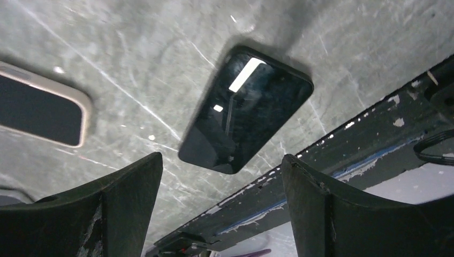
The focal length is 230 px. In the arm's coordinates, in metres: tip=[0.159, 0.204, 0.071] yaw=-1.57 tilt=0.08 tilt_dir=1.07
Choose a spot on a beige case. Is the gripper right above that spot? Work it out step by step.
Beige case: at (22, 76)
Where the gripper would land: (229, 98)
Error right in the picture: about -0.156 m
Error up in the picture: about 0.020 m
Picture right, in the arm's axes = (cos(yaw), sin(yaw)) = (cos(-1.57), sin(-1.57)) = (0.001, -1.000)
Picture up, in the arm's axes = (-sin(yaw), cos(yaw)) = (1.000, 0.001)
Move = error right * picture right + error up * picture up = -0.156 * (0.001, -1.000) + 0.020 * (1.000, 0.001) = (0.020, 0.156) m
Goal = tip + move = (0.159, 0.204) + (0.020, 0.156) = (0.179, 0.360) m
Distance to move = sqrt(0.020^2 + 0.156^2) = 0.157 m
Lined up (within 0.02 m)? 0.157 >= 0.02, so no
